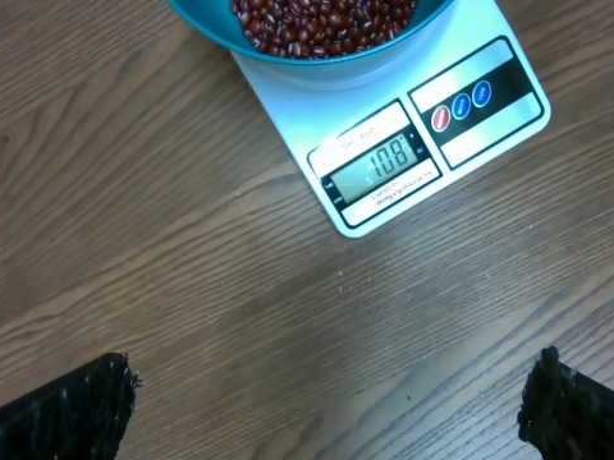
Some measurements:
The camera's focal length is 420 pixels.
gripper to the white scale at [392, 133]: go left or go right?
Right
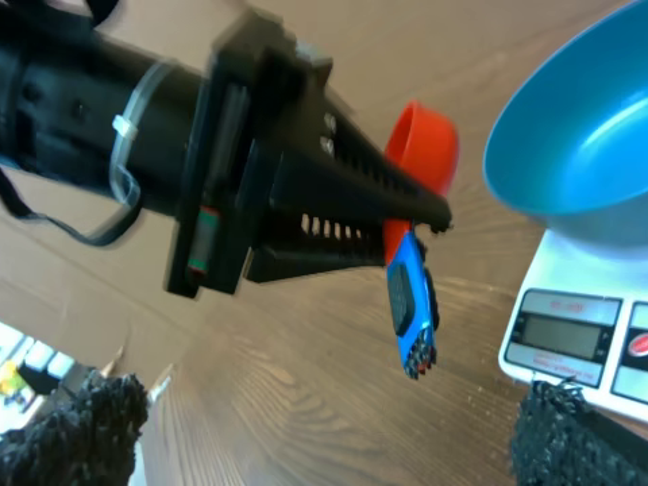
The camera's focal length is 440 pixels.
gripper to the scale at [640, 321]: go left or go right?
Right
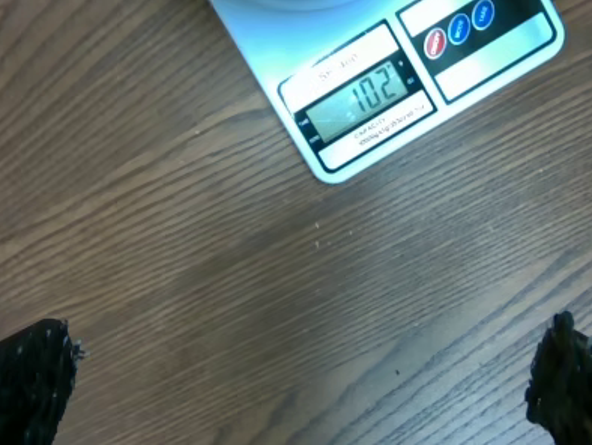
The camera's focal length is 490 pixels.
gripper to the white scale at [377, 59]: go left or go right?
Right
